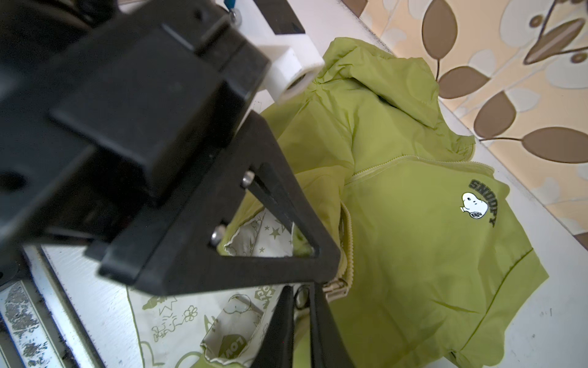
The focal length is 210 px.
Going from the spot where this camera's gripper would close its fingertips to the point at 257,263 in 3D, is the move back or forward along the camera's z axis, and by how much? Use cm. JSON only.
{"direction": "back", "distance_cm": 1.8}

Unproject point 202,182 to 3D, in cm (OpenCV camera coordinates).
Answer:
(-3.3, 0.1, 6.8)

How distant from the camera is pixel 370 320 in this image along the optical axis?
254 mm

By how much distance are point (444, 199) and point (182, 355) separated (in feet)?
1.192

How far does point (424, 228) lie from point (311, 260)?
262mm

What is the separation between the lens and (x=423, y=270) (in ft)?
0.917

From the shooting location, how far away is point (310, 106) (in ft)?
1.143

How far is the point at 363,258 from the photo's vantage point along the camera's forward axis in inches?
11.39

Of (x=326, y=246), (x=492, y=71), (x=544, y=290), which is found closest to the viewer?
(x=326, y=246)

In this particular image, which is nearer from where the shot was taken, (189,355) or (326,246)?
(326,246)

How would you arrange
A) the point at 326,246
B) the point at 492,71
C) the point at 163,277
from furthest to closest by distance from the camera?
the point at 492,71 → the point at 326,246 → the point at 163,277

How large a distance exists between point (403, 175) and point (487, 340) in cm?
21.4

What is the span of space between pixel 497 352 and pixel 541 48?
473 mm

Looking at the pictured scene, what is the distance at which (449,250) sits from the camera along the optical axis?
27.5cm

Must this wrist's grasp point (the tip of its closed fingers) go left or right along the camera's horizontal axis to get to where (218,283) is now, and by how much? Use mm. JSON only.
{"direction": "left", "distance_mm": 26}

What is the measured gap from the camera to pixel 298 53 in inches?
4.21

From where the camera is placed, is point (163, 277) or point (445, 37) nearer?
point (163, 277)

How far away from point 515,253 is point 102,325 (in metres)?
0.517

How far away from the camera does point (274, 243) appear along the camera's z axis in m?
0.278

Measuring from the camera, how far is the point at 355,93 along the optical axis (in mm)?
355

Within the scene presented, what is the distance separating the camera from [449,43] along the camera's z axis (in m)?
0.457

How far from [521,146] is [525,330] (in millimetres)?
346

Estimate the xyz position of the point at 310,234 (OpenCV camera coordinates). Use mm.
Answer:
(4, 24, 94)

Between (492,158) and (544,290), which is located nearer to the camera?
(544,290)

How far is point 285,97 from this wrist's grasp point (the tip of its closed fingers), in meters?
0.101

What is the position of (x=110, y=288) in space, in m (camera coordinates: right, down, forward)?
(-0.211, 0.112, 0.226)

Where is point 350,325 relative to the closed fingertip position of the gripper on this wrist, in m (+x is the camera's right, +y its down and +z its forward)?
(0.060, 0.113, 0.153)
